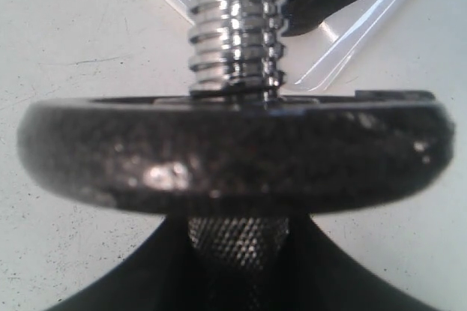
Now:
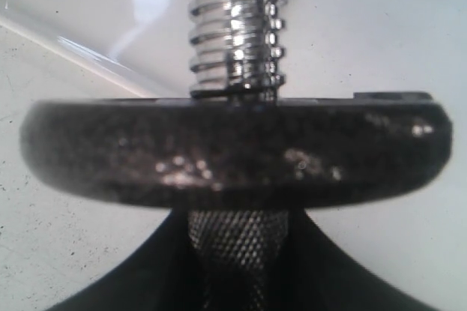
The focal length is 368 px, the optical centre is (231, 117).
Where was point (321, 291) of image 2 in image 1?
on the gripper
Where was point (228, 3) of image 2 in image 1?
moved
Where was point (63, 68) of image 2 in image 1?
[175, 24]
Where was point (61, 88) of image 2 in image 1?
[171, 42]
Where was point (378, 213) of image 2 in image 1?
[455, 249]
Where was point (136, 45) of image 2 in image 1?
hidden
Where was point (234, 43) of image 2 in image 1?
moved
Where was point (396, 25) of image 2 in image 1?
out of view
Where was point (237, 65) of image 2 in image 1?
moved
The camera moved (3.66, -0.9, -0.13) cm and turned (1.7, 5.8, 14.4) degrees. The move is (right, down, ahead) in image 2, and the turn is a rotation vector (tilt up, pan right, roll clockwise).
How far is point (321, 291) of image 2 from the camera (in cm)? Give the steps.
Match in image 1: it moves with the camera, so can't triangulate
Depth by eye: about 6.5 cm
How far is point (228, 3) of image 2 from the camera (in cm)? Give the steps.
Match in image 1: it moved, so can't triangulate
Depth by eye: about 8.0 cm
